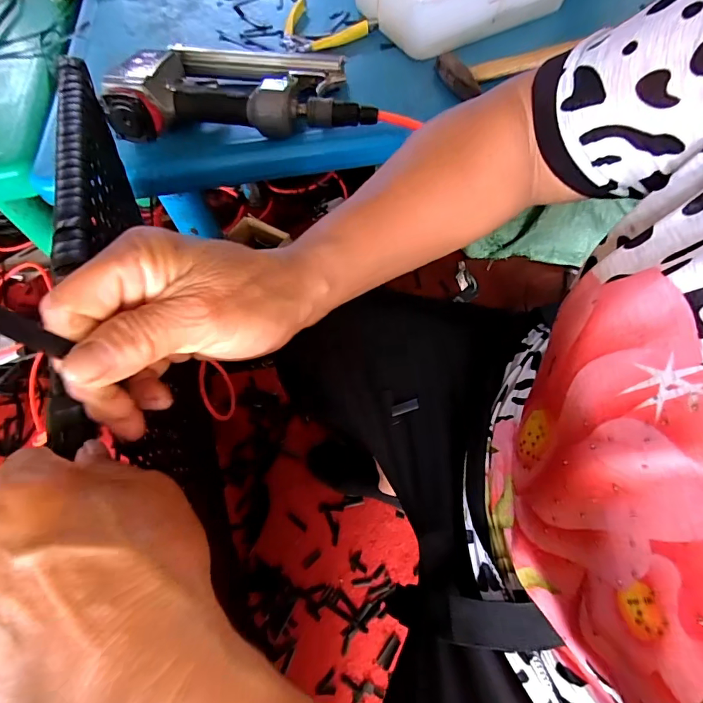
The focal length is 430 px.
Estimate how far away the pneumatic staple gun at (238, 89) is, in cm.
47.7
